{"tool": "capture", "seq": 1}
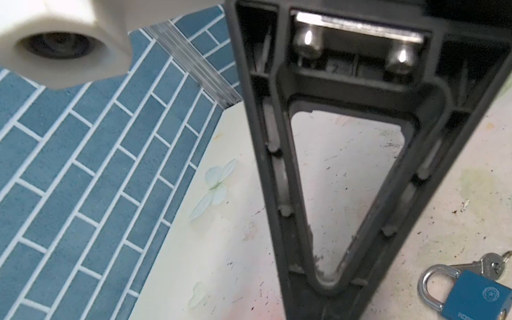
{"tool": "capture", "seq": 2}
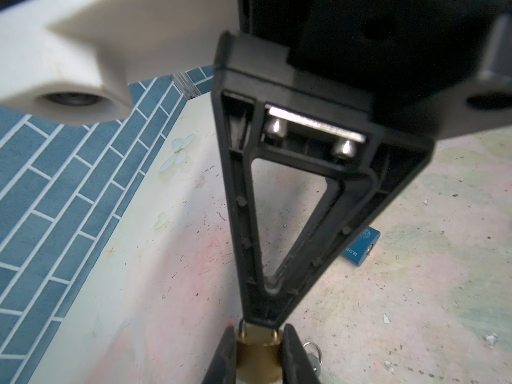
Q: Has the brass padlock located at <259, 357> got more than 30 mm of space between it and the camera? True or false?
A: True.
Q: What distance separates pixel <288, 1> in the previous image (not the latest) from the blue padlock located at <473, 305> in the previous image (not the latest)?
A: 232 mm.
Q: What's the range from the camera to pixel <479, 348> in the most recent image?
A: 142 mm.
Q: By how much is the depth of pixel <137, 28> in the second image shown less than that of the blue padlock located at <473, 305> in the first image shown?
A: 145 mm.
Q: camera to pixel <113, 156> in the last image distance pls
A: 522 mm.
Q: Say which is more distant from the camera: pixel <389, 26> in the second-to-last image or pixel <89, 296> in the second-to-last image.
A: Pixel <89, 296> in the second-to-last image.
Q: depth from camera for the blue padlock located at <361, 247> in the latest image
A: 202 mm.
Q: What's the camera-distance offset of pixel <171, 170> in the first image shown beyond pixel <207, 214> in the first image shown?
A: 131 mm.
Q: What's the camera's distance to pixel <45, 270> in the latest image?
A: 404 mm.
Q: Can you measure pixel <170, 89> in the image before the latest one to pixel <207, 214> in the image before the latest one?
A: 287 mm.
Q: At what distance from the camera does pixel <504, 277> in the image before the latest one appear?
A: 221 mm.
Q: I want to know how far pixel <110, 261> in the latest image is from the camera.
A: 414 mm.
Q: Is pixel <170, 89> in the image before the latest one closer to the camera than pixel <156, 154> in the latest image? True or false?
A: False.
